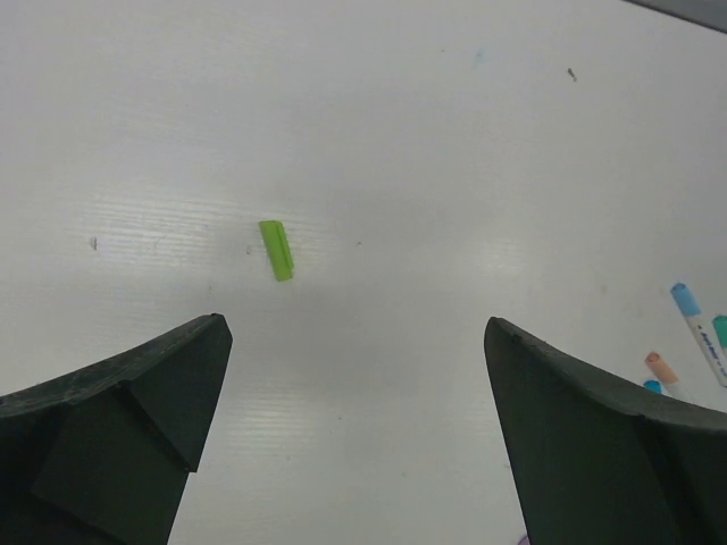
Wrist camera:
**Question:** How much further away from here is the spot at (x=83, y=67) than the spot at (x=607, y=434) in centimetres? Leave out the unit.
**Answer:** 18.8

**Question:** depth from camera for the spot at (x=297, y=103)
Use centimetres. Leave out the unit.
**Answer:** 29.7

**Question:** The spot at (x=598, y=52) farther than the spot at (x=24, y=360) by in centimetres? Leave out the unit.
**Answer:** 10.1

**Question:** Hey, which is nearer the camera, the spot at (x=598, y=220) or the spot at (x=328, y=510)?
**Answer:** spot at (x=328, y=510)

